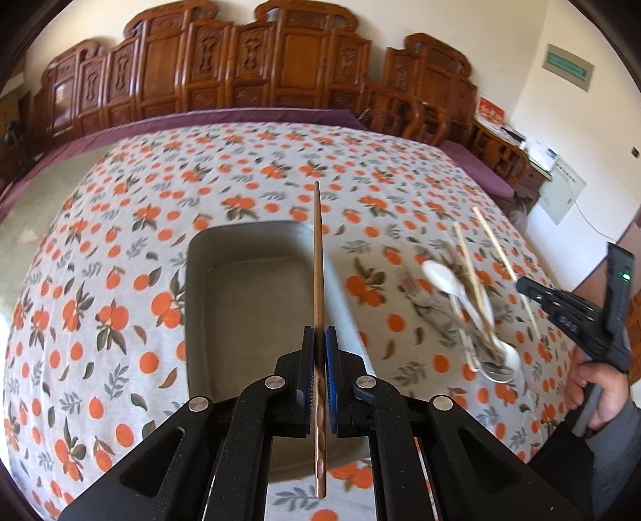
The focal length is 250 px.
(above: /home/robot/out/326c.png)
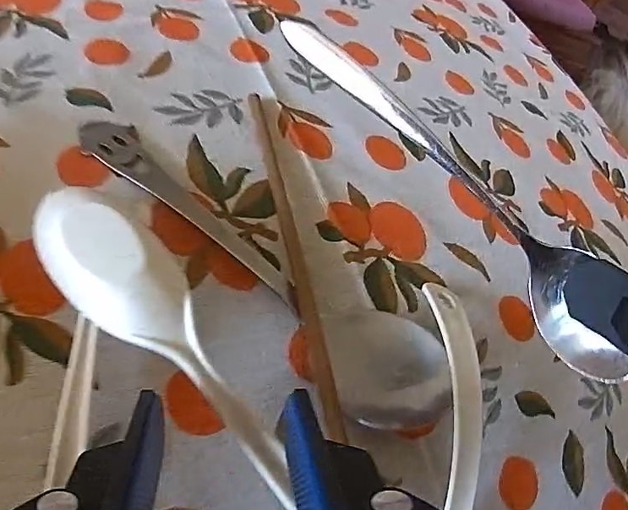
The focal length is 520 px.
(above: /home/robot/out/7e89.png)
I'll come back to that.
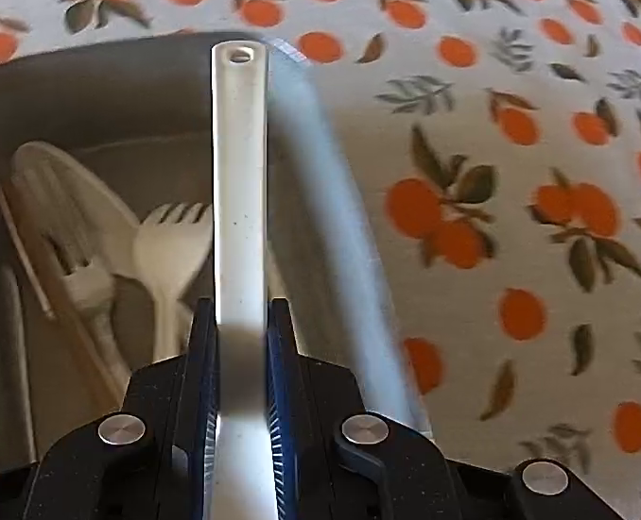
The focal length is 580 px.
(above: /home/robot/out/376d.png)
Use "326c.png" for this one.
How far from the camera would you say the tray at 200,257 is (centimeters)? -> 21.3 centimeters
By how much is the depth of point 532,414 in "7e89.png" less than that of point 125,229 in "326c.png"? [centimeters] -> 6.9 centimeters
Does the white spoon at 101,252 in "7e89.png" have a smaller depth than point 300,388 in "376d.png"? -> no
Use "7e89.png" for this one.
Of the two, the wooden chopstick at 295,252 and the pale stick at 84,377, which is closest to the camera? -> the pale stick
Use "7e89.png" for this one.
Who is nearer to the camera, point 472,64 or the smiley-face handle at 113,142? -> the smiley-face handle at 113,142
